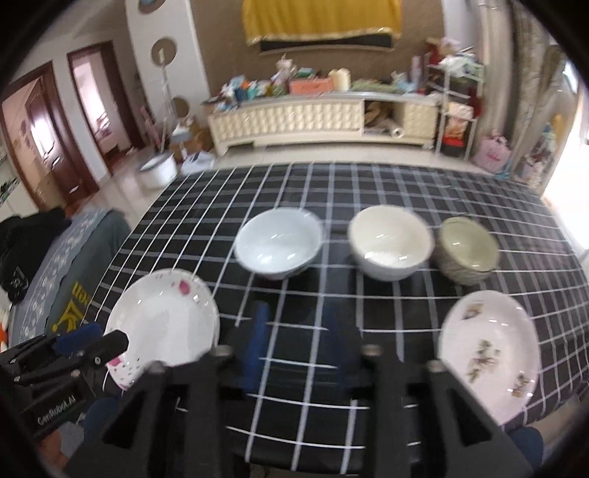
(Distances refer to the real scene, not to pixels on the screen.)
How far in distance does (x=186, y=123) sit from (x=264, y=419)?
2.036 meters

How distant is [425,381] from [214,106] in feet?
5.902

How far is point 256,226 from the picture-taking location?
32.0 cm

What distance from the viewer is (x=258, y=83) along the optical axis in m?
1.352

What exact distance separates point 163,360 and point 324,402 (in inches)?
7.85

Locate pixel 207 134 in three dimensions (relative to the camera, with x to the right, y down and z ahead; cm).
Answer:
(-80.0, -104.6, 174.2)

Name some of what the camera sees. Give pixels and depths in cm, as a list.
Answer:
- cream cabinet (305, 117): 140.9 cm

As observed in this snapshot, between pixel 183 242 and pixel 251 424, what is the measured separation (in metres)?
0.331

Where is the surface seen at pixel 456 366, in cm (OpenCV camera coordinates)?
(18.8, 13.7, 18.6)

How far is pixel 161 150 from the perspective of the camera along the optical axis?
170.9 cm

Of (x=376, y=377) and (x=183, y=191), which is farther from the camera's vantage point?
(x=183, y=191)

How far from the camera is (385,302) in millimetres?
269

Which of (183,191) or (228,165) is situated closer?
(183,191)

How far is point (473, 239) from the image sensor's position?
269 mm

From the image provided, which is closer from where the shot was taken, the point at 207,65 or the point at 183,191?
the point at 183,191

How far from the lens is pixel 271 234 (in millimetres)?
327

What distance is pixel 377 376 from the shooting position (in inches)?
2.37

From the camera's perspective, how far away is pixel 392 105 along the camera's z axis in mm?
1439
